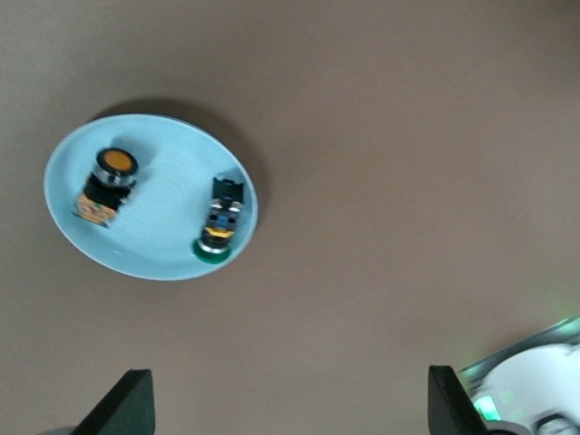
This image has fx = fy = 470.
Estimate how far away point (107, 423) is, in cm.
11.8
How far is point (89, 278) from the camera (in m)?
0.496
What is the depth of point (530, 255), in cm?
52.9
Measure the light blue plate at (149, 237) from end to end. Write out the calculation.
True size ≈ 18.7 cm
Edge pixels: (46, 197), (256, 197)
Apparent size = 256 - 46 = 210 px
